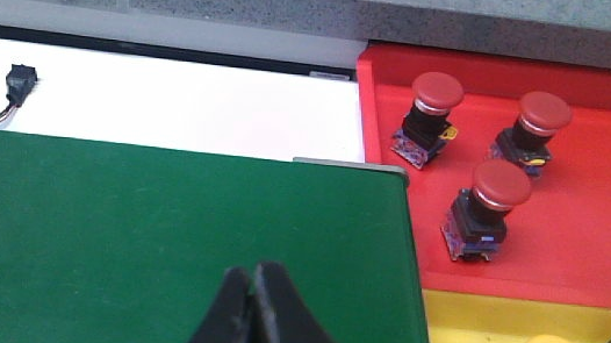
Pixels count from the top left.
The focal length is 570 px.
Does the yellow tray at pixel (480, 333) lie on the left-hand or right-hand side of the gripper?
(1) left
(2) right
2
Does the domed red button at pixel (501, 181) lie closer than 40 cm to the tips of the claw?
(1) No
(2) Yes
2
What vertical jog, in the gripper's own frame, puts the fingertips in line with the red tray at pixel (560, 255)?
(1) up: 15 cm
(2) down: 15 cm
2
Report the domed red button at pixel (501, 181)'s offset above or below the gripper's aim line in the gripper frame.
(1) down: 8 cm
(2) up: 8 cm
1
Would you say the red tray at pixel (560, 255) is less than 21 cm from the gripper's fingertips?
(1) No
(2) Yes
1
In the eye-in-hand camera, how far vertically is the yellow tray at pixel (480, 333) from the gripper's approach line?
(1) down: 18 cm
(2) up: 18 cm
1
